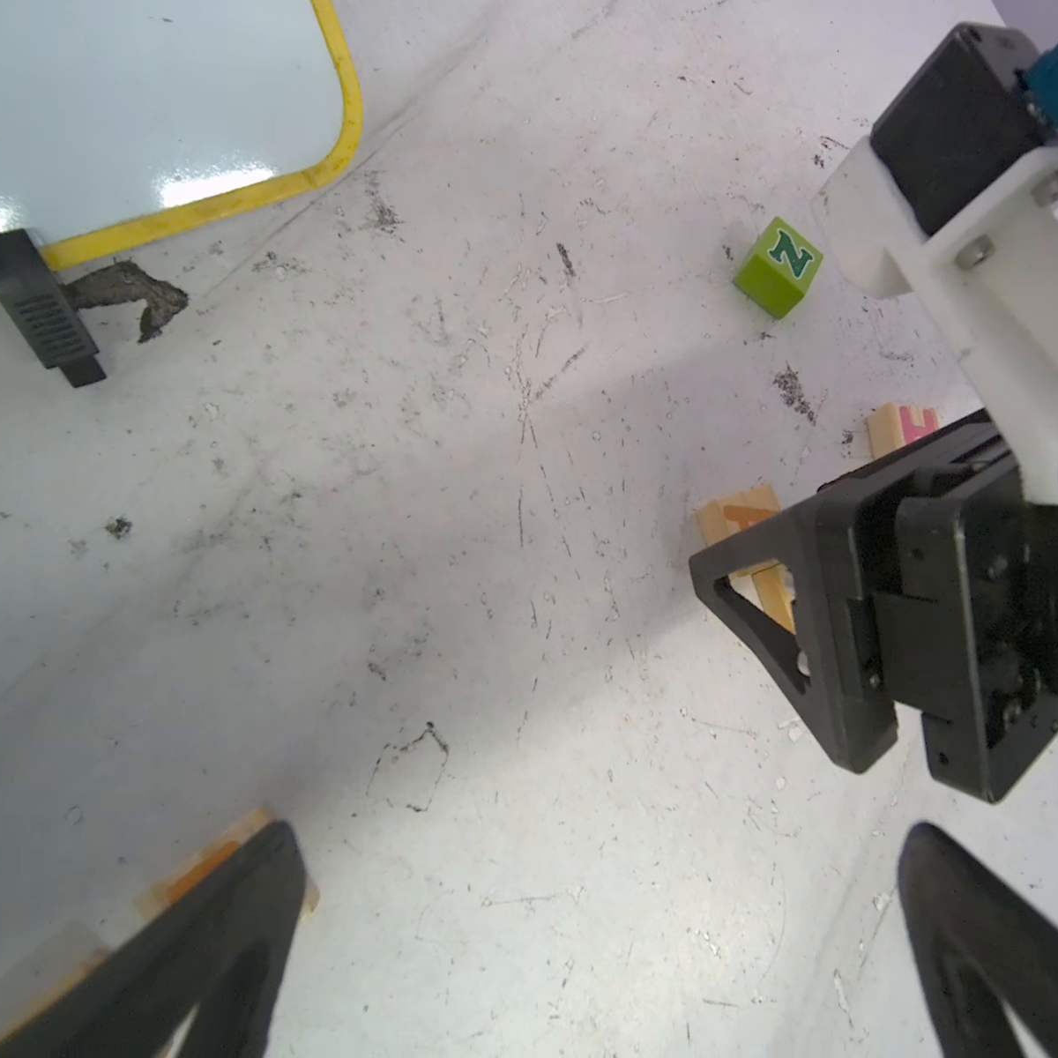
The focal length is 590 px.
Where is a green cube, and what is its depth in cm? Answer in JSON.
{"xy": [784, 262], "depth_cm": 27.0}
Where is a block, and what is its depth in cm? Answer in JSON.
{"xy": [901, 424], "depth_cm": 27.5}
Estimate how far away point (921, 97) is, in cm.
12.8
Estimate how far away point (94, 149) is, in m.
0.16
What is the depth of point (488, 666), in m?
0.20
